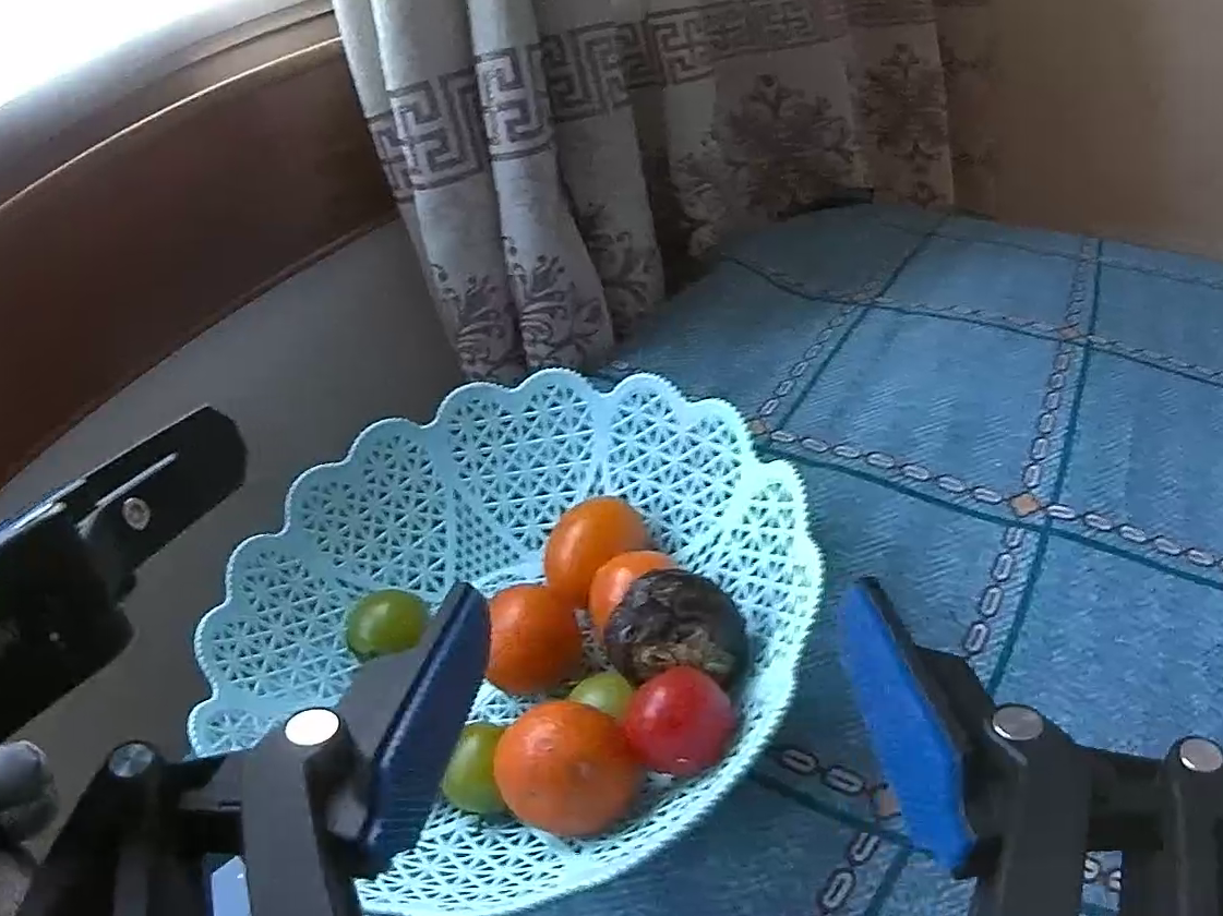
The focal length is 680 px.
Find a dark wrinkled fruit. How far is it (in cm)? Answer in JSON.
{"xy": [678, 633], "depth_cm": 17.7}
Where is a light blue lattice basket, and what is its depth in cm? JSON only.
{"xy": [454, 409], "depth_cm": 28.3}
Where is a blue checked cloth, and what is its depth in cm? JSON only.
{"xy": [1163, 485], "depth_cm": 22.4}
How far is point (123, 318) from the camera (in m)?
0.250
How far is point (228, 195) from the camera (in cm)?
27.9
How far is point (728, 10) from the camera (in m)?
0.465
